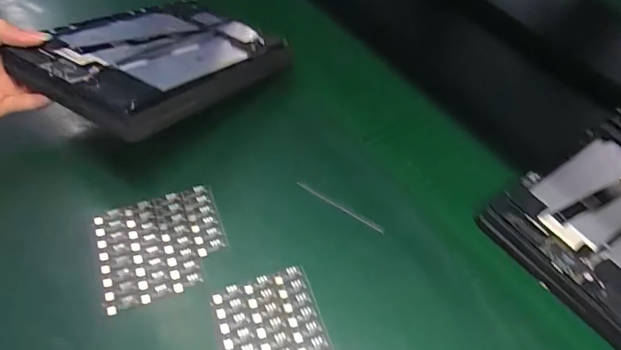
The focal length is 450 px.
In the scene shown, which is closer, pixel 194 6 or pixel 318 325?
pixel 318 325

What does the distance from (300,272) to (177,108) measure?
0.175m

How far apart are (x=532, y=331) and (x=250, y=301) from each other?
0.773ft

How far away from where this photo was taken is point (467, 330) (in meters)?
0.383

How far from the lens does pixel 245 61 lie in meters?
0.469

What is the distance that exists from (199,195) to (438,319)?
0.790ft

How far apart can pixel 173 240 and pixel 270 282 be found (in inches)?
3.66

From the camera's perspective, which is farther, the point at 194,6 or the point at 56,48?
the point at 194,6

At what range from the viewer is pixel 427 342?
1.250 ft

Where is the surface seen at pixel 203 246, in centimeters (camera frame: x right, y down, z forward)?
(-9.3, 6.2, 39.1)

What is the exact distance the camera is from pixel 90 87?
1.195 feet

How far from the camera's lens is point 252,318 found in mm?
353

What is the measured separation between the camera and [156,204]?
41.7 cm

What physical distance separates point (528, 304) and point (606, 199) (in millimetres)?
140

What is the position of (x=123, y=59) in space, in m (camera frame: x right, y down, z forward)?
(-0.176, -0.109, 0.422)

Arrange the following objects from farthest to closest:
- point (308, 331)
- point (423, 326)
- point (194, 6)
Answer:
point (194, 6)
point (423, 326)
point (308, 331)

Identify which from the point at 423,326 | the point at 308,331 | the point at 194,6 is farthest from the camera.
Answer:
the point at 194,6

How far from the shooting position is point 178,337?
14.09 inches

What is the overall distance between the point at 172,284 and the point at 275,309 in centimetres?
8.7

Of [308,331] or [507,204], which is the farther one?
[507,204]

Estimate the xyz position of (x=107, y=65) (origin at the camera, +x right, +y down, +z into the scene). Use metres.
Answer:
(-0.183, -0.098, 0.403)

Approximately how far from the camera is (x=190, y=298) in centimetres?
36.2

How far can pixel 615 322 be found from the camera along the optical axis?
0.351 m
